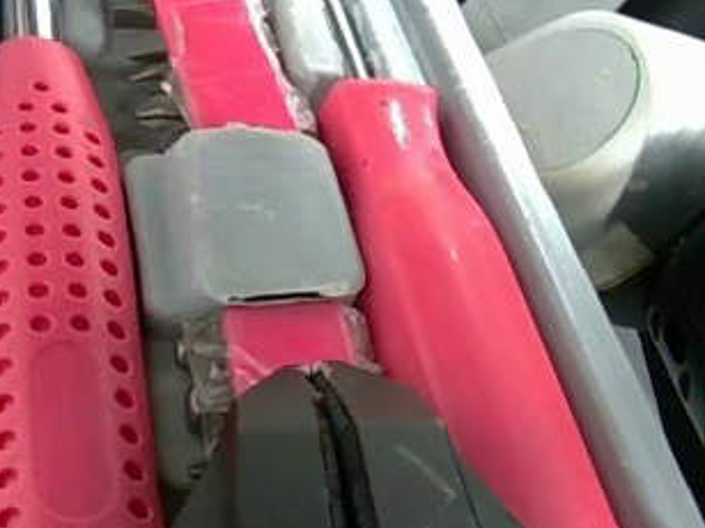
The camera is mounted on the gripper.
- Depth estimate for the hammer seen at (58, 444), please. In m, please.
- 0.091 meters
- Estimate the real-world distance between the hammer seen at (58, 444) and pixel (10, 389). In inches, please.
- 0.3 inches
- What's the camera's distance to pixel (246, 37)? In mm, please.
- 140 millimeters
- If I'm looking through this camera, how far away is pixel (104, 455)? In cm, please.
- 9.2 centimeters
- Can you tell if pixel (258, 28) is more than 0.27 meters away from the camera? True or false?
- false
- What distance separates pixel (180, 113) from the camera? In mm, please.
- 134 millimeters
